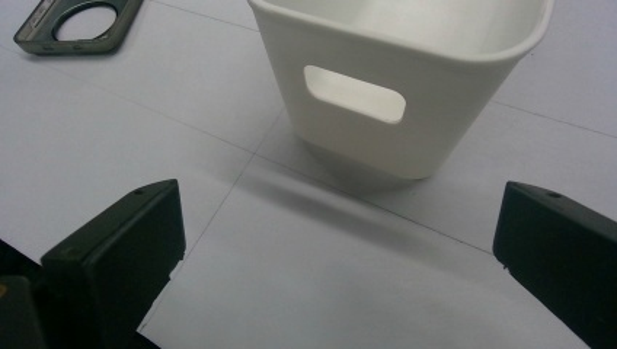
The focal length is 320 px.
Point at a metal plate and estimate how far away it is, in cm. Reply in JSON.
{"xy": [35, 39], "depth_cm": 23.7}
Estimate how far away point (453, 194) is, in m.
0.172
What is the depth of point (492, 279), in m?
0.152
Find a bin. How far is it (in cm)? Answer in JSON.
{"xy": [393, 67], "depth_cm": 10.1}
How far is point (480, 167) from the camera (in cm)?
17.8
